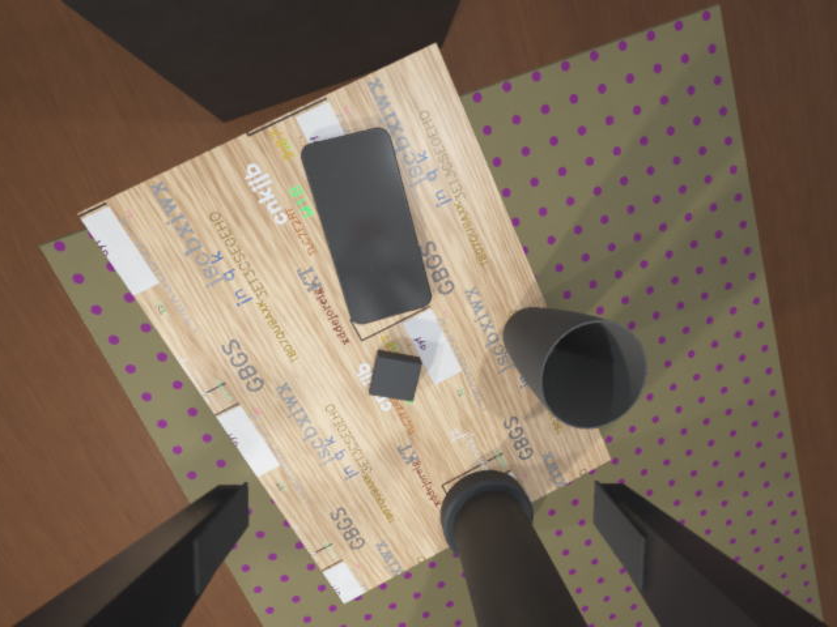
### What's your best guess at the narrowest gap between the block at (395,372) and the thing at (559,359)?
75 mm.

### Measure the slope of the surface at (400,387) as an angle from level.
0°.

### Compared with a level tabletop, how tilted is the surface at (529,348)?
86°.

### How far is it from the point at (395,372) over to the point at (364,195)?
149 mm.

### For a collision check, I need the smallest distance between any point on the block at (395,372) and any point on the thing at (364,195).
26 mm.

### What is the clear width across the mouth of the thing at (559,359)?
73 mm.

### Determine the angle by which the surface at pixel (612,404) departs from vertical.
2°.

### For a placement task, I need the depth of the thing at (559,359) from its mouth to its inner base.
108 mm.

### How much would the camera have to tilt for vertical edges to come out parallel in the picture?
77°.

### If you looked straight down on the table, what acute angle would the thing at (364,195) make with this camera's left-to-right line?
75°.

